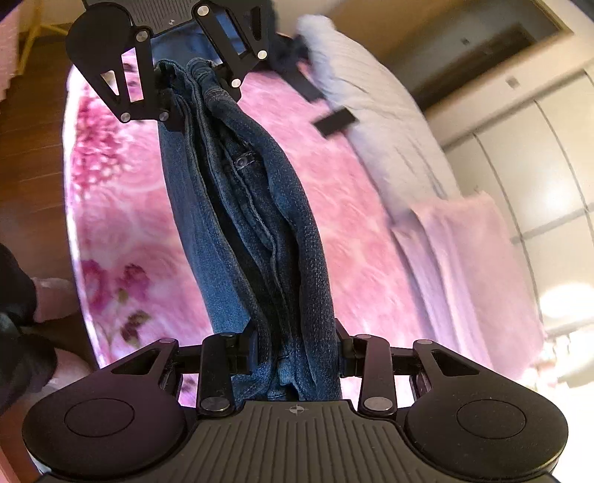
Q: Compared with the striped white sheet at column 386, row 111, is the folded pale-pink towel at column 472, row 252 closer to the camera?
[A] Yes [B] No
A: A
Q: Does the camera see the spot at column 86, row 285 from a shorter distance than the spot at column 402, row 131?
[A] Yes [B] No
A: A
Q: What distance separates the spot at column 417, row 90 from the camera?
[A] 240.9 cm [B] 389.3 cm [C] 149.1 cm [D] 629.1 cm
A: A
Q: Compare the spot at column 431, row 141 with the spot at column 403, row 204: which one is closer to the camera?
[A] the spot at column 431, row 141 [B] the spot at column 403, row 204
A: B
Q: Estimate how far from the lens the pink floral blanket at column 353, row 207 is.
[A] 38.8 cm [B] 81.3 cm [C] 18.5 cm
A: B
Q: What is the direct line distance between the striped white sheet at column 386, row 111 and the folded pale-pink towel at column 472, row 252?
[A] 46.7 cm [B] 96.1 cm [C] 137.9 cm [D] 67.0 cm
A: D
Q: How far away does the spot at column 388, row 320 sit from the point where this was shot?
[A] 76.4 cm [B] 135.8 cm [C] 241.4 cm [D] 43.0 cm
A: A
